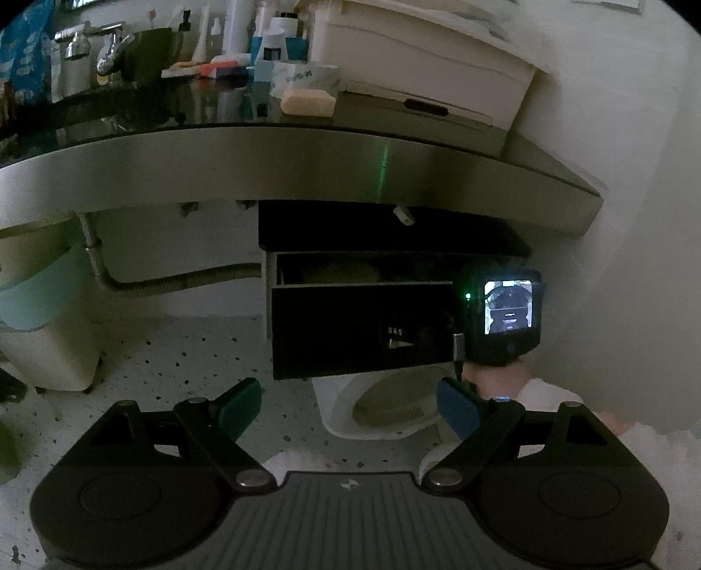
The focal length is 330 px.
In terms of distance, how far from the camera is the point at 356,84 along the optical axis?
0.393 metres

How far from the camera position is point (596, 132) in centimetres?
34.4

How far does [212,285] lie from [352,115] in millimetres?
802

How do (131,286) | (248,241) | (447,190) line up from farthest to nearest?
1. (248,241)
2. (131,286)
3. (447,190)

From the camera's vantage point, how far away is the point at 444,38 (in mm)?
339

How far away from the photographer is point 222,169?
24.3 centimetres

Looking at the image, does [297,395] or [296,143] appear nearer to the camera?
[296,143]

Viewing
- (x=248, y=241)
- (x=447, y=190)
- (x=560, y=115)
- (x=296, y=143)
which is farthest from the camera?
(x=248, y=241)

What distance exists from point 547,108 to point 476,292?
0.460 m

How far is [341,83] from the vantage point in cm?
38.7

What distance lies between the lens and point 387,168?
27.9cm

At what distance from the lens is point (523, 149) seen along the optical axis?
39.5 centimetres

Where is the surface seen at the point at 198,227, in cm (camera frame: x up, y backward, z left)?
(20.2, -76.3, 39.4)

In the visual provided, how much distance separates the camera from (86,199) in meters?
0.215

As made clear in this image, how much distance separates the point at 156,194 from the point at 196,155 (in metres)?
0.053

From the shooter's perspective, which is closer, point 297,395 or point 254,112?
point 254,112

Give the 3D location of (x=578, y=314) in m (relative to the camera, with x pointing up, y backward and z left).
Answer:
(-0.013, -0.434, -0.366)

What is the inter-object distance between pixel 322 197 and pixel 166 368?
2.722 ft

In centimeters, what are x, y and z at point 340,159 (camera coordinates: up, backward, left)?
(12.7, -26.3, 0.9)

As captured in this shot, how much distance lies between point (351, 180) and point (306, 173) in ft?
0.137

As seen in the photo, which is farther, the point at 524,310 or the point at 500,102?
the point at 500,102

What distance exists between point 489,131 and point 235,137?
0.389 metres

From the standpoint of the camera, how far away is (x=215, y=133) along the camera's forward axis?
21.8cm
